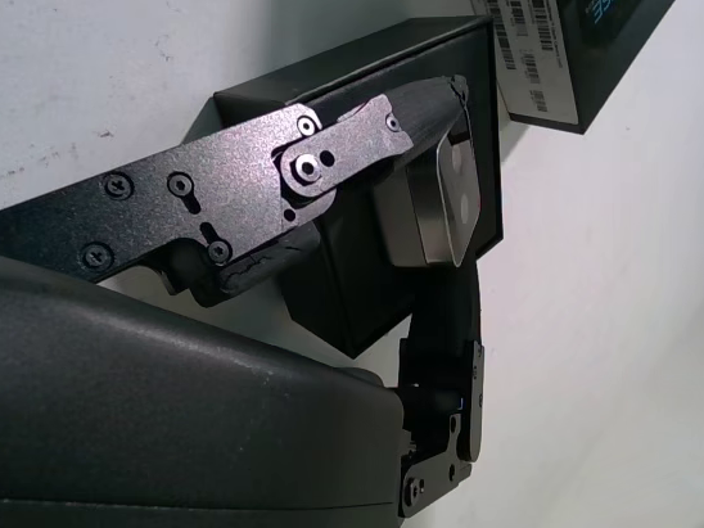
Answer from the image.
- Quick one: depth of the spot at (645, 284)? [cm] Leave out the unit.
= 49.2
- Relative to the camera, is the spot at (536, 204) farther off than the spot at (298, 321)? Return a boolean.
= True
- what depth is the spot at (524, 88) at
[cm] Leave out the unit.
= 21.3
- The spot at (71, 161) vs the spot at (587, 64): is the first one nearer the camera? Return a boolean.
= True
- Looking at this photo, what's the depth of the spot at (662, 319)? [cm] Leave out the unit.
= 58.1
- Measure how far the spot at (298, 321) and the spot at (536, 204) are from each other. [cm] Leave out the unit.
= 17.5
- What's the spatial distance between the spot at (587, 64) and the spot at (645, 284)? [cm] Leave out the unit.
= 36.6
